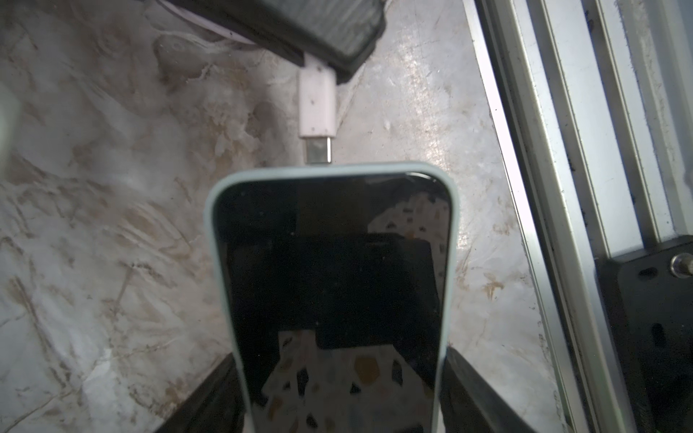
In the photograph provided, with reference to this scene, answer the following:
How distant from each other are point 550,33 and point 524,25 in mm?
16

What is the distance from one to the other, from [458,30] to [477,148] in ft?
0.225

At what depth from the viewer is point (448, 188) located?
6.8 cm

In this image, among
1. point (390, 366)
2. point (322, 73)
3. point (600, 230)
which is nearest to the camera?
point (322, 73)

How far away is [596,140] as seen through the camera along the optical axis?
0.147 meters

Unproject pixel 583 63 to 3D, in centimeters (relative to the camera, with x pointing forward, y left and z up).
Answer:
(14.6, -14.6, 9.2)

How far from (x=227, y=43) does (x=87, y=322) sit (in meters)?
0.195

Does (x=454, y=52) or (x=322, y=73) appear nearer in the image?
(x=322, y=73)

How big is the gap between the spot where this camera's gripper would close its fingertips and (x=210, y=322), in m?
0.107

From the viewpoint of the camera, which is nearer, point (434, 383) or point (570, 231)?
point (434, 383)

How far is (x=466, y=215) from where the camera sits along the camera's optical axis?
0.151m

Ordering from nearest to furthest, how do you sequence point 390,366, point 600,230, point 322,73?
point 322,73
point 390,366
point 600,230

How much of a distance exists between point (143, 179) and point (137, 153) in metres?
0.016

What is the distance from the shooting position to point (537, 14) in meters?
0.147

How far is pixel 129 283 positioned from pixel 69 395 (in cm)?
8.5

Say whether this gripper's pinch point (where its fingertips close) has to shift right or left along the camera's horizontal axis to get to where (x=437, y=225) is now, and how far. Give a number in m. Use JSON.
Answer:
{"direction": "right", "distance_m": 0.028}

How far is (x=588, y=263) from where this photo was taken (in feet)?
0.487

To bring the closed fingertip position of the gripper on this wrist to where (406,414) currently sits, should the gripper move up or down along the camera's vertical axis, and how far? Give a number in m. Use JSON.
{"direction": "down", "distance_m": 0.017}

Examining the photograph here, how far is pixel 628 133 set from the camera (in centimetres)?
14.6

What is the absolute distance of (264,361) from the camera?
8.3 centimetres

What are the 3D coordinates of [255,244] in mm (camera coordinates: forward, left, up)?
(71, 25, -5)

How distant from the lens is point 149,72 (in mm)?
156

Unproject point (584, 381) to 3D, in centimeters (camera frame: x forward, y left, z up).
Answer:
(15.3, -15.3, -9.2)

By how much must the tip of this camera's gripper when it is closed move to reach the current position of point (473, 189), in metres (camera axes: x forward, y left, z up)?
(0.055, -0.081, 0.071)

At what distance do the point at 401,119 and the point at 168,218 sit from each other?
16.1cm

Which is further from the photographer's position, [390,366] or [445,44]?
[445,44]

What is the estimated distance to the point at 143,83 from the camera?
6.14 inches
